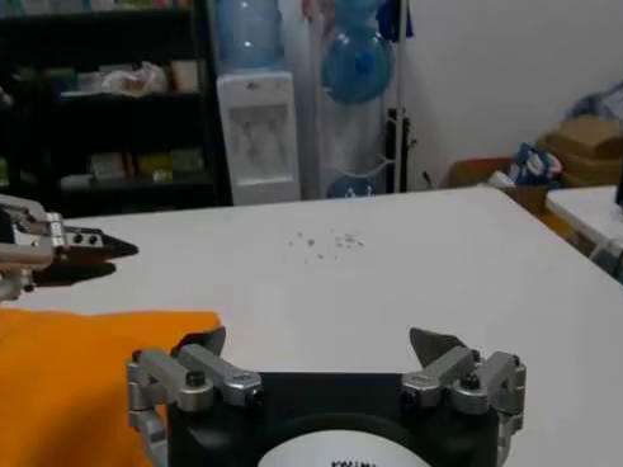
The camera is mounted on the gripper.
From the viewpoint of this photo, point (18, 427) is 31.3 cm away.
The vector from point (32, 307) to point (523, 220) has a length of 62.0 cm.
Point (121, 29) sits 173.4 cm from the camera.
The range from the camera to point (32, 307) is 45.8 cm.
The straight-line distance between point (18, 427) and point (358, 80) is 154.3 cm.
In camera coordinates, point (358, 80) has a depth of 160.5 cm.
